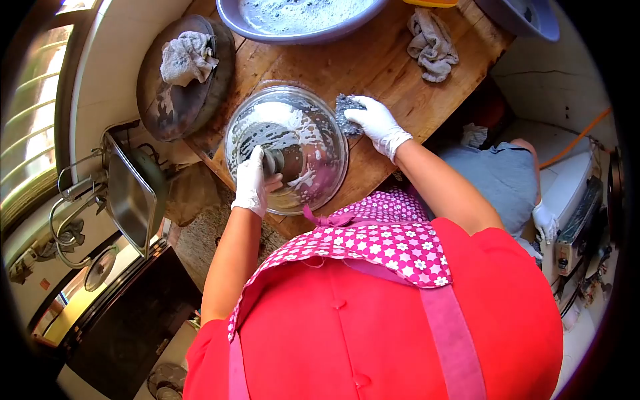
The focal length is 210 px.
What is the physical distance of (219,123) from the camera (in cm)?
51.1

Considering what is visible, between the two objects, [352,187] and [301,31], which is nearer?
[301,31]

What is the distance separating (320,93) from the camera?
42.0 cm

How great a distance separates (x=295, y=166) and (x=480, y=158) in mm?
432

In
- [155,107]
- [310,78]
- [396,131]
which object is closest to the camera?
[396,131]

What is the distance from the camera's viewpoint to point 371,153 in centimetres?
44.8

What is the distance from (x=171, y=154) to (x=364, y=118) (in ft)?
3.26

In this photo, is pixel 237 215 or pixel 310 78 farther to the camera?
pixel 310 78

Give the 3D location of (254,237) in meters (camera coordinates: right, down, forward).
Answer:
(-0.096, 0.065, 0.330)

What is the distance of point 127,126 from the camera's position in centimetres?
54.6

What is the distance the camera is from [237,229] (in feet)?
1.01

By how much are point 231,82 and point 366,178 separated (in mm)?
433

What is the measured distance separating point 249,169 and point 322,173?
15.7cm

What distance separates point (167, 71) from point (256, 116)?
274 millimetres

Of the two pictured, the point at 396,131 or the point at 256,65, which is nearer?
the point at 396,131

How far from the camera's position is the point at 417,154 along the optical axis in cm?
27.2

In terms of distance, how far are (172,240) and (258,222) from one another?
2.23 m

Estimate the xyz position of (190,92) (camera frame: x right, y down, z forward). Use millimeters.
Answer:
(-314, -275, 414)

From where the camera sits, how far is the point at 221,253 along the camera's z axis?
0.966ft

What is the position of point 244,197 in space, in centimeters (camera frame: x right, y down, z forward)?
(-11.2, -0.1, 33.2)

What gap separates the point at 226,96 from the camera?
1.541 ft

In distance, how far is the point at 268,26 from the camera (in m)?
0.31

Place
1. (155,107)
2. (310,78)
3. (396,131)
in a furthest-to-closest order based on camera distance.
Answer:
(155,107) → (310,78) → (396,131)
